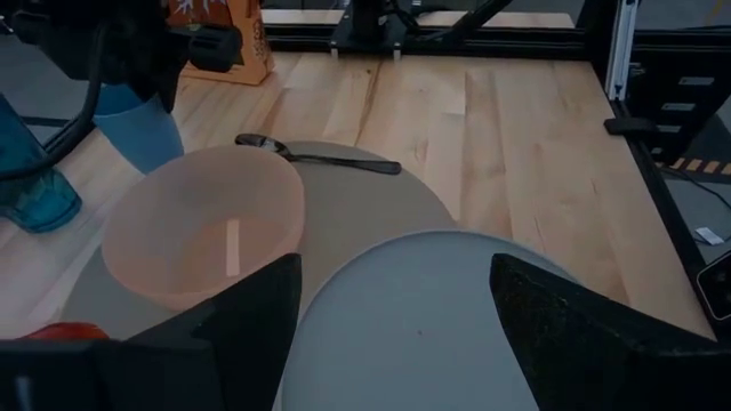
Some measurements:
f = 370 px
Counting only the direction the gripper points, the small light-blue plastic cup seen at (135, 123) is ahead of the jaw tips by 12 in.
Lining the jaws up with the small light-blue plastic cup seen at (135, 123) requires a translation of 10 in left and 0 in up.
